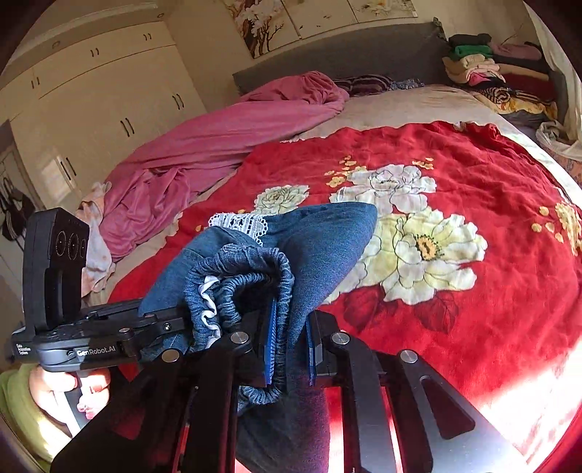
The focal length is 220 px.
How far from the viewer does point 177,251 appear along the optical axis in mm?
426

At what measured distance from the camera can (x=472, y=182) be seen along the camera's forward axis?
25.6cm

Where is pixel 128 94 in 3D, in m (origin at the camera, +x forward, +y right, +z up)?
(1.570, -1.761, 1.588)

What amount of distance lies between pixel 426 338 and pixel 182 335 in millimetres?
186

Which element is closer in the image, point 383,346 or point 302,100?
point 383,346

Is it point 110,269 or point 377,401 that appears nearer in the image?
point 377,401

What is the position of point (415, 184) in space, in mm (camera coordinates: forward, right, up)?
(301, 197, 85)

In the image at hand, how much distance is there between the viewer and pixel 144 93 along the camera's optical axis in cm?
172.9

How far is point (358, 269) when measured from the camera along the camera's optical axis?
0.232 meters

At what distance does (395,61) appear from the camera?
1.242 metres

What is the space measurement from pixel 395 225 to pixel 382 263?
2.40 inches

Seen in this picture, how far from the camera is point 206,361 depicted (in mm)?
63

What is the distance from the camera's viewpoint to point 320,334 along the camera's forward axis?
0.084 meters

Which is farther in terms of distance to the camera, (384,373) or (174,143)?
(174,143)

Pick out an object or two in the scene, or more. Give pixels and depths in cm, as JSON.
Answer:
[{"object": "crumpled pink sheet", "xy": [218, 138], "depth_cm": 70.5}, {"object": "pants", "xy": [327, 237], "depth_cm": 14.4}, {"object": "gathered elastic waistband", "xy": [239, 276], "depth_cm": 11.6}]

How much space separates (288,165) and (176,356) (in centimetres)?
55.4

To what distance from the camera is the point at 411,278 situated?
0.194m

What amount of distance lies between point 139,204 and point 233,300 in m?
0.700
